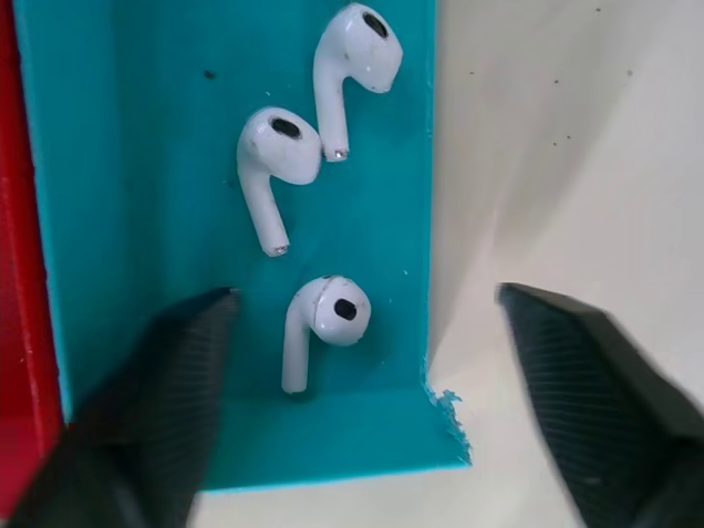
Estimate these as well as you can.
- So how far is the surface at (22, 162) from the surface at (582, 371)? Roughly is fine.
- 9 centimeters
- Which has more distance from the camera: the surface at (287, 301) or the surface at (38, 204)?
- the surface at (287, 301)
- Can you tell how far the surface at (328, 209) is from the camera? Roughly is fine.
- 11 centimeters
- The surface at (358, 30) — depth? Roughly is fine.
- 9 centimeters
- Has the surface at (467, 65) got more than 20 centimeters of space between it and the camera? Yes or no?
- no
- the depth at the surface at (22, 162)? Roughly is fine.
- 7 centimeters
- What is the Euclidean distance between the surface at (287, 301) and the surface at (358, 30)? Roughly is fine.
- 6 centimeters
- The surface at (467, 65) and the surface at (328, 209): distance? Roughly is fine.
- 5 centimeters
